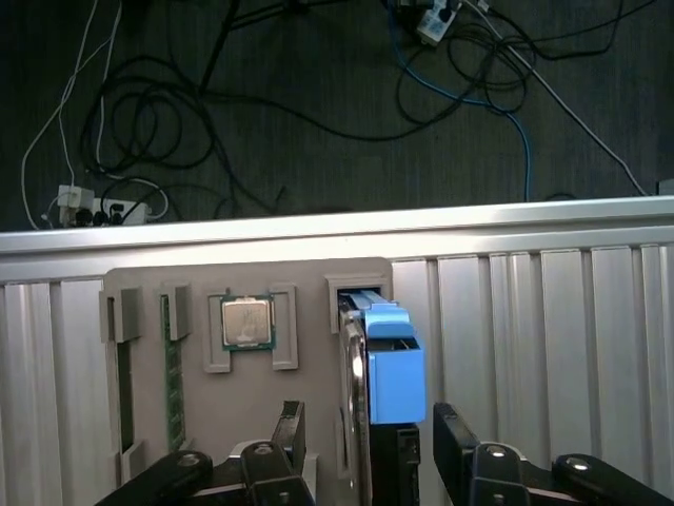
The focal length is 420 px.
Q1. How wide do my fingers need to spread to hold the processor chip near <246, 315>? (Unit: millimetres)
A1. 35 mm

